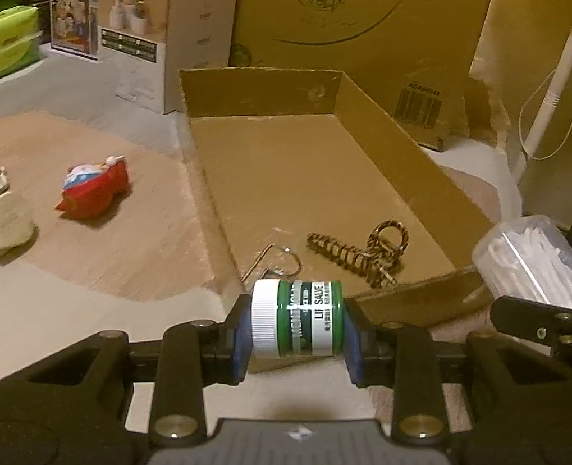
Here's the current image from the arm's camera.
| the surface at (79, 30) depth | 22.5 in. |
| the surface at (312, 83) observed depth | 19.9 in. |
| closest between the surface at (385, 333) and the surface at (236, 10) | The surface at (385, 333). |
